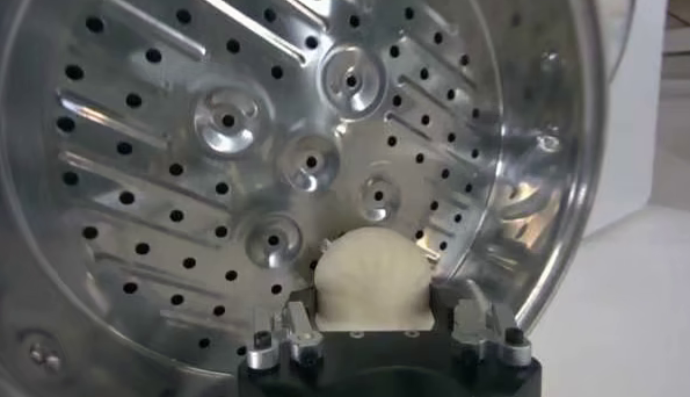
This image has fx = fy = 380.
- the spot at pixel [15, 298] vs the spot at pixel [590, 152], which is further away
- The spot at pixel [590, 152]
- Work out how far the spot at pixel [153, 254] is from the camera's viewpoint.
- Roughly 20.4 centimeters
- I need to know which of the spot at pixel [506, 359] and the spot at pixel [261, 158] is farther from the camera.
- The spot at pixel [261, 158]
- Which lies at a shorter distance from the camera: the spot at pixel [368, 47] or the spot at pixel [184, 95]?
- The spot at pixel [184, 95]
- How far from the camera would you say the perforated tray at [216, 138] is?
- Roughly 20.2 centimeters
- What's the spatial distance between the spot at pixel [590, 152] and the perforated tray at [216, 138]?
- Roughly 20.7 centimeters
